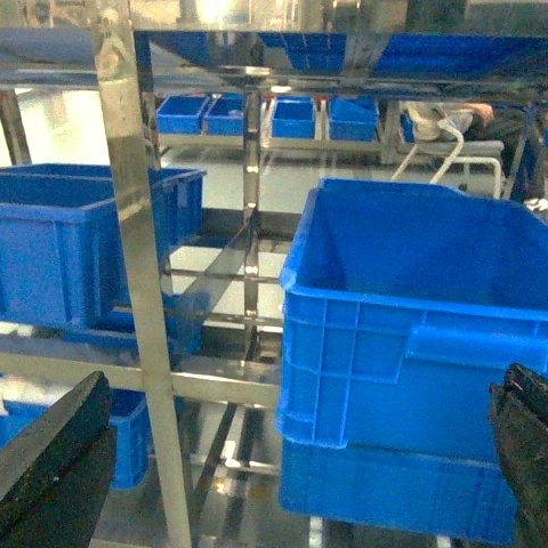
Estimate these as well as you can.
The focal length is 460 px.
Q: What's the approach-axis offset to the blue tray seen at [422, 351] from the fingertips (centimeters)? Leave out the unit.
A: 20.9
Q: Would you say the blue tray seen at [422, 351] is left or right of the gripper?
A: right
